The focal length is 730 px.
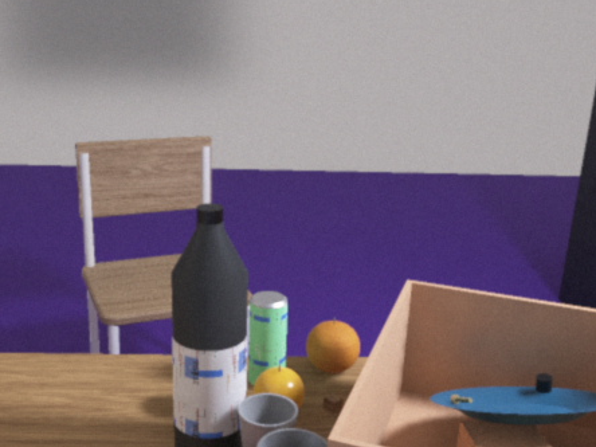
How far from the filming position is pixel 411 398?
102.4 cm

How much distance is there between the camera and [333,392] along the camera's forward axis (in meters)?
1.03

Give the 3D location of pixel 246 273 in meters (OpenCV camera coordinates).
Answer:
(-0.059, 0.057, 0.824)

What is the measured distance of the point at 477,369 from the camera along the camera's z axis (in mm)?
998

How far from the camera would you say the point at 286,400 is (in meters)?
0.85

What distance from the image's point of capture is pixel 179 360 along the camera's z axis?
83.0cm

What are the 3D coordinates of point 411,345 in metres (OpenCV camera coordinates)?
(0.158, 0.171, 1.018)

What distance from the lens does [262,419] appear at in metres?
0.86

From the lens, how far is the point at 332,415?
0.98 metres

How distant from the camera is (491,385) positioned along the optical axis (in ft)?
3.27

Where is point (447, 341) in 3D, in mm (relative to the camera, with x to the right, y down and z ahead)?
(205, 162, 999)

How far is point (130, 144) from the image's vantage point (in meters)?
2.20

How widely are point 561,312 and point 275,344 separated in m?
0.38
